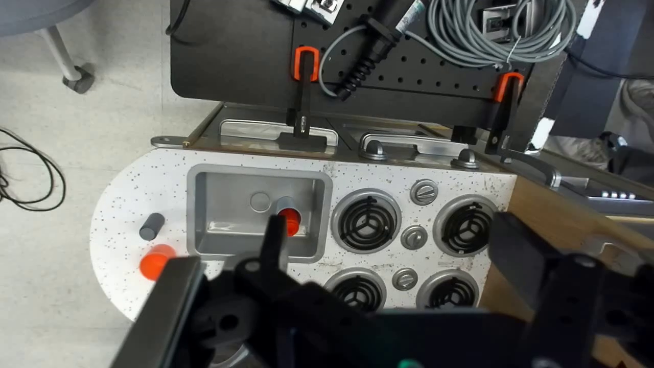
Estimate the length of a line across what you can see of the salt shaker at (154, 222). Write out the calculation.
True size ≈ 5.3 cm
Edges: (144, 239), (160, 213)
Size in pixels = √((160 − 144)² + (239 − 213)²) = 31 px
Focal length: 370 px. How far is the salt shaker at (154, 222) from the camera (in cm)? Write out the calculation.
Distance = focal length × true size ÷ size in pixels = 370 × 5.3 ÷ 31 = 63.3 cm
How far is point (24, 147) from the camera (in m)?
1.097
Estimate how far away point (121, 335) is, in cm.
135.5
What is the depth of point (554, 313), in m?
0.082
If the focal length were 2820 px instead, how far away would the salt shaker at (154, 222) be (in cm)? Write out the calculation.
Distance = focal length × true size ÷ size in pixels = 2820 × 5.3 ÷ 31 = 482.1 cm
